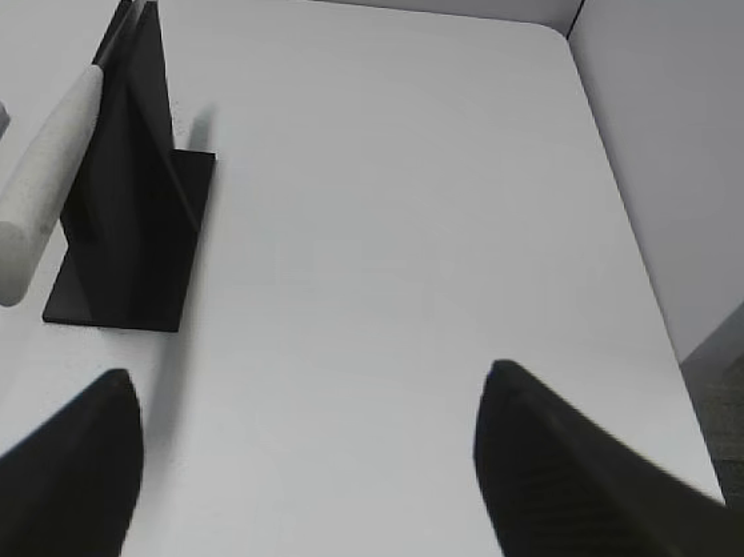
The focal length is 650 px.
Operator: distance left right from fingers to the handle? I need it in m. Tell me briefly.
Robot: 0.10 m to the left, approximately.
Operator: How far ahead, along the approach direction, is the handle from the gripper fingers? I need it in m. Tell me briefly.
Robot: 0.13 m.
